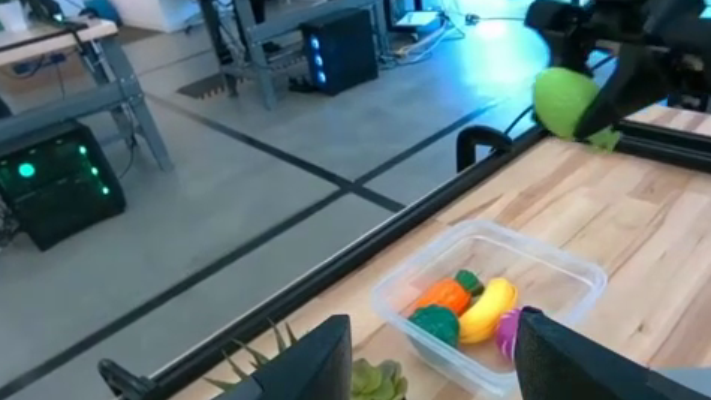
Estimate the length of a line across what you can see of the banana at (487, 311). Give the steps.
Physical size ~ 7.8 cm
Endpoints: (463, 341), (511, 283)
Size in the image = sqrt((511 - 463)**2 + (341 - 283)**2) = 75 px
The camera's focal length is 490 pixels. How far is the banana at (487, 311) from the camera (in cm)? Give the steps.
Distance = focal length * physical size / size in the image = 490 * 7.8 / 75 = 51.0 cm
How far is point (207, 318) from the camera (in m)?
1.82
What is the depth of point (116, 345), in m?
1.77
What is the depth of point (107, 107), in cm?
251.7
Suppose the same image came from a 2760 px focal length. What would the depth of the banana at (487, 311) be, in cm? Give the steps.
Distance = focal length * physical size / size in the image = 2760 * 7.8 / 75 = 287.0 cm
